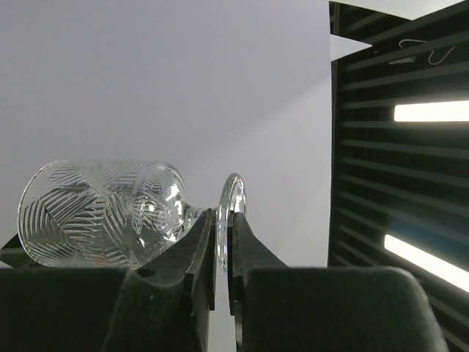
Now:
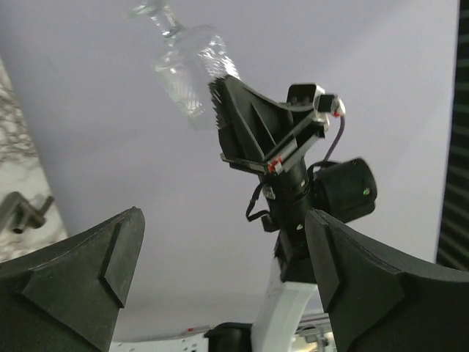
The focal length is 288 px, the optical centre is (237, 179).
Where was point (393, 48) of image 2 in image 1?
[285, 132]
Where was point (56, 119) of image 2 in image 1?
out of view
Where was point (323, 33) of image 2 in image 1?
[228, 114]
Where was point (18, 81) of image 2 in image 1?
out of view
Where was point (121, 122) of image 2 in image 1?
[12, 176]
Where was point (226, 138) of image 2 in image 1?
moved
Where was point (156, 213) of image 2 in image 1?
hidden
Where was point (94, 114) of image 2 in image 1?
out of view
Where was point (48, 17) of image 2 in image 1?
out of view
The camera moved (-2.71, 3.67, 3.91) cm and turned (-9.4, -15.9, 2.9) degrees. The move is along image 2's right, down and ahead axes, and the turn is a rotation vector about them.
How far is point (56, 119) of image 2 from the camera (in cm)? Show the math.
Same point in image 1: out of view, so can't triangulate
Depth ~ 64.3 cm
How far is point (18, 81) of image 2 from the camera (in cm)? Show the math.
Same point in image 1: out of view, so can't triangulate
Depth ~ 61.2 cm
